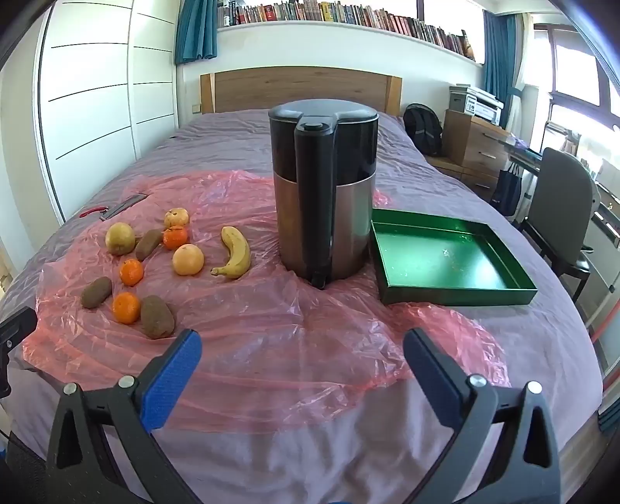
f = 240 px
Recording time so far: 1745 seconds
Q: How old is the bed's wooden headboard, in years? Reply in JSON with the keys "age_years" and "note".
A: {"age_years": null, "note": "The photo can't show how old the headboard is."}
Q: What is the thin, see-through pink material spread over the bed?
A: It looks like a sheet or bag of thin plastic.
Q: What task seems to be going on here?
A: A gripper seems to be set up to pick up or sort items laid out on a bed, though nothing is being held yet.
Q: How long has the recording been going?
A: 1745 seconds
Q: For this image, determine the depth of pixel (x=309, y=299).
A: 12 in.
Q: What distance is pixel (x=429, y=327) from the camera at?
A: 9 in.
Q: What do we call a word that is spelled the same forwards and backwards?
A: It is called a palindrome.
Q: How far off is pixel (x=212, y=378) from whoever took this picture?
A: 8 in.
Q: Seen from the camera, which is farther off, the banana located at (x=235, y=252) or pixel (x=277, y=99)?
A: Pixel (x=277, y=99).
